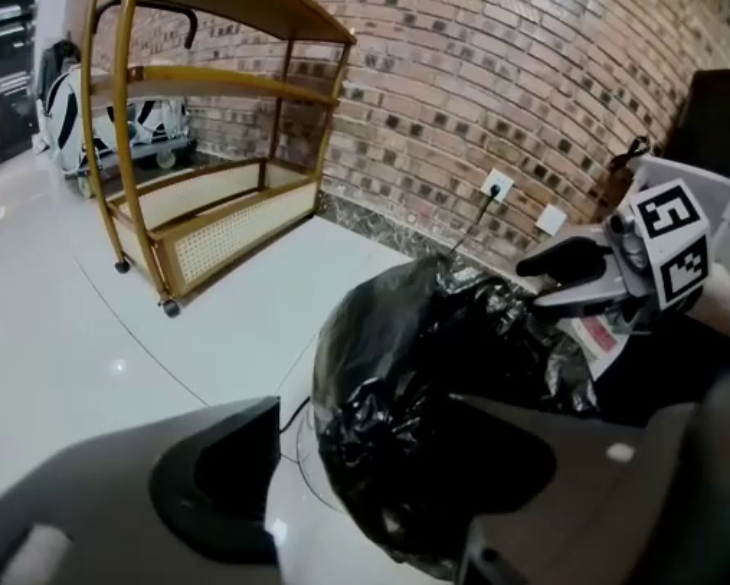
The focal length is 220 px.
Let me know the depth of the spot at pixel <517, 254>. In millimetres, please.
752 millimetres
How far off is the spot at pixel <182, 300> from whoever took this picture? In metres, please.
0.423 metres
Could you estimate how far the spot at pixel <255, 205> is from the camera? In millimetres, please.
503 millimetres
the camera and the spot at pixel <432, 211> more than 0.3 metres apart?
yep
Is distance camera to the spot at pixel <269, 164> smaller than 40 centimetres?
nope
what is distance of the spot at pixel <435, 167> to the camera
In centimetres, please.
68.4 centimetres
